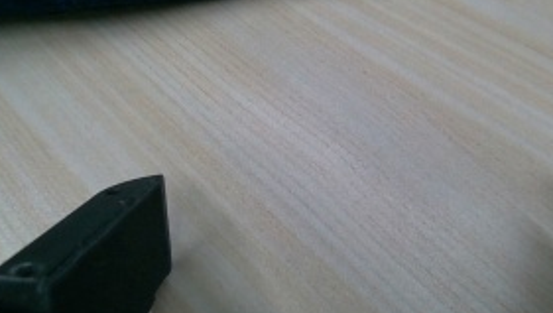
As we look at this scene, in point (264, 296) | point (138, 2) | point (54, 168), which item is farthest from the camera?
point (138, 2)

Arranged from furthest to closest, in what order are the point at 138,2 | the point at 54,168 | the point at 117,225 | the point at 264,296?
1. the point at 138,2
2. the point at 54,168
3. the point at 264,296
4. the point at 117,225

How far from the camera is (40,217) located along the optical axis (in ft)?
0.370

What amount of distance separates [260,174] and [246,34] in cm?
4.8

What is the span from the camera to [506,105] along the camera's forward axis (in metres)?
0.114

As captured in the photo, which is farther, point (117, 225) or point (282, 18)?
point (282, 18)

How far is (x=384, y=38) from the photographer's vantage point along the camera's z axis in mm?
129

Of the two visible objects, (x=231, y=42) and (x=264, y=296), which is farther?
(x=231, y=42)

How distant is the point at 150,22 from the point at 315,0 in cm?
5.3

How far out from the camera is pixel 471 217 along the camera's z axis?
101mm

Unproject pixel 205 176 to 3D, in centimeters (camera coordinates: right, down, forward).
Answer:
(-1.8, 0.5, 11.4)

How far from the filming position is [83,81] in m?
0.132

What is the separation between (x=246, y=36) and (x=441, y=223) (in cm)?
8.0

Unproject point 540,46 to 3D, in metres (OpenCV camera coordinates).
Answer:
(0.080, -0.034, 0.122)

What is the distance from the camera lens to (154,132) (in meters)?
0.121

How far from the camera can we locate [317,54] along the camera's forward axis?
0.422 feet

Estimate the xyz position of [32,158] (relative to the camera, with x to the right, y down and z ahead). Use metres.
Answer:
(-0.064, 0.001, 0.121)

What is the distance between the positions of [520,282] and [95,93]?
0.124m

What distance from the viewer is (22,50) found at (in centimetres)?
14.0

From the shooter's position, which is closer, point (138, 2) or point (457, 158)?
point (457, 158)

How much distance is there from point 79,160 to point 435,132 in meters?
0.096

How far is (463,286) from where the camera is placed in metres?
0.094
